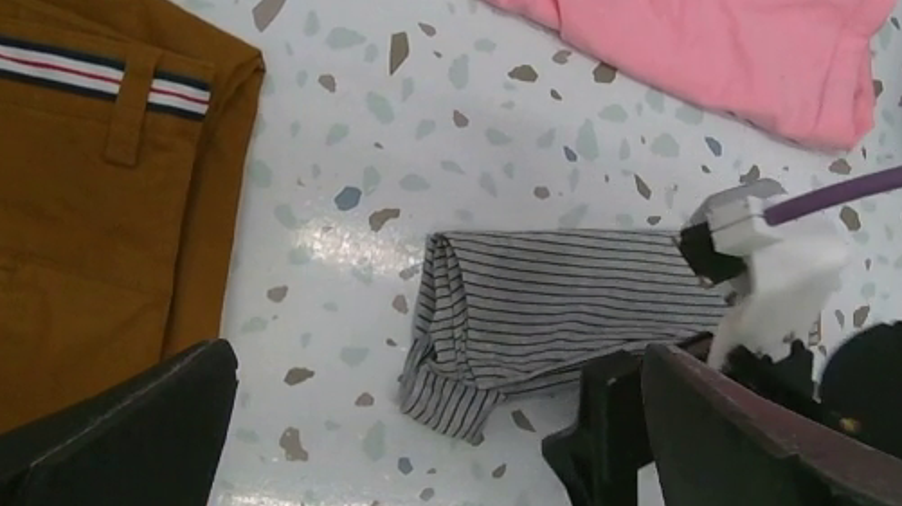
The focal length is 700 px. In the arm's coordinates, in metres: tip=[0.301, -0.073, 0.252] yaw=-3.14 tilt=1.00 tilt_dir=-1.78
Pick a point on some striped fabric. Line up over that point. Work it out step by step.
Striped fabric: pixel (65, 71)
Where the gripper would land: (313, 341)
Offset right in the picture ≈ -0.117 m
Offset up in the picture ≈ 0.118 m
Picture right, in the arm's axes = (cos(yaw), sin(yaw)) = (cos(-3.14), sin(-3.14)) = (-1.000, -0.002)
Picture up, in the arm's axes = (-sin(yaw), cos(yaw)) = (0.002, -1.000)
Move = offset right * picture right + offset up * picture up = -0.117 * (-1.000, -0.002) + 0.118 * (0.002, -1.000) = (0.117, -0.118) m
New position = tip + move = (0.301, -0.073) + (0.117, -0.118) = (0.418, -0.191) m
Distance to move = sqrt(0.117^2 + (-0.118)^2) = 0.166 m
Lined up already (within 0.02 m)? 0.166 >= 0.02, so no
